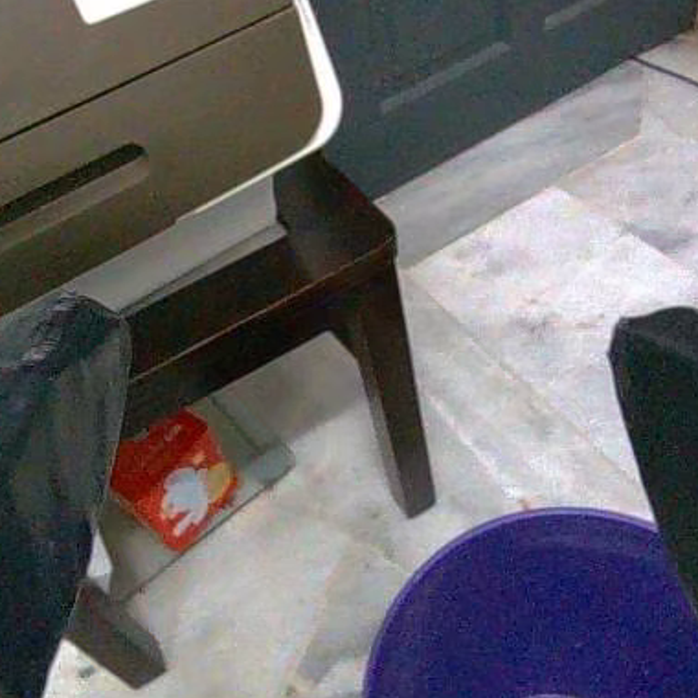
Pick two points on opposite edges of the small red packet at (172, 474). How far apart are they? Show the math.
Physical size ≈ 10.7 cm
Edges: (136, 516), (210, 432)
Size in the image = sqrt((210 - 136)^2 + (516 - 432)^2) = 112 px
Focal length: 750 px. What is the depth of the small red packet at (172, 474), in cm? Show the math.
Depth = focal length * physical size / size in the image = 750 * 10.7 / 112 = 71.7 cm
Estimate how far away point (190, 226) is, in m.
0.48
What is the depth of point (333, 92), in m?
0.45
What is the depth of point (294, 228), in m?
0.55
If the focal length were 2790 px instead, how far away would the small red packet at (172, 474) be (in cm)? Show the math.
Depth = focal length * physical size / size in the image = 2790 * 10.7 / 112 = 266.5 cm
